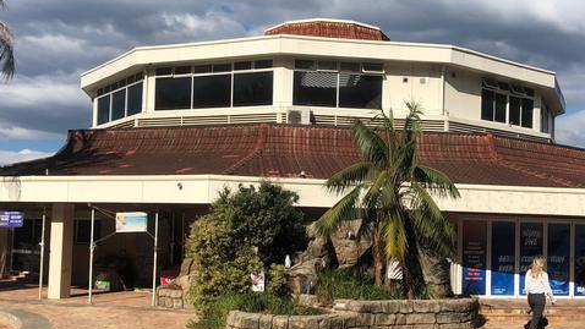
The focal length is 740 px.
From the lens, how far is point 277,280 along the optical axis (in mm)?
16030

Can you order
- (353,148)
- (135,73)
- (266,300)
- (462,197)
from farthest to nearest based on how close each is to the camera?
1. (135,73)
2. (353,148)
3. (462,197)
4. (266,300)

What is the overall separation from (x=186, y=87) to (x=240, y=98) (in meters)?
2.18

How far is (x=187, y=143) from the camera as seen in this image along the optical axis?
23.5 m

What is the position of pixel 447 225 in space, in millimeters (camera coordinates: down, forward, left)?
(1271, 15183, -3218)

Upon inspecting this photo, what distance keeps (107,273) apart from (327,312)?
1065cm

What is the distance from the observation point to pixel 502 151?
23.4 m

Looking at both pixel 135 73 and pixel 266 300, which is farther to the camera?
pixel 135 73

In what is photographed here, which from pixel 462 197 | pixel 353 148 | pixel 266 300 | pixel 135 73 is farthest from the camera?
pixel 135 73

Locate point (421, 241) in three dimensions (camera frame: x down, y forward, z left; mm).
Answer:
(1673, 15872, -2803)

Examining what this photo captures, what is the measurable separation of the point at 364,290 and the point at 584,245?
8653 mm

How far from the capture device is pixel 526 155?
78.1ft

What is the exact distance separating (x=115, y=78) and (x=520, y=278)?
17297mm

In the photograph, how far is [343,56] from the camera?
24813 millimetres

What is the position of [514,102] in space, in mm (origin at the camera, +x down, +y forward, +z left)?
(-2378, 27794, -8456)

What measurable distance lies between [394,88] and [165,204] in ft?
31.5

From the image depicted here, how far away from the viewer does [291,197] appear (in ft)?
59.0

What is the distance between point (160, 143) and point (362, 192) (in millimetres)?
8558

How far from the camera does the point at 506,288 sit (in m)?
20.1

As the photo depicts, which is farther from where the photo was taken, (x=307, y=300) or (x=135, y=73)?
(x=135, y=73)

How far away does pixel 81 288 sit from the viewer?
23.9 m

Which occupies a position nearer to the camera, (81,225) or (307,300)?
(307,300)

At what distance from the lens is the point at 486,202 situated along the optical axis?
1864 cm
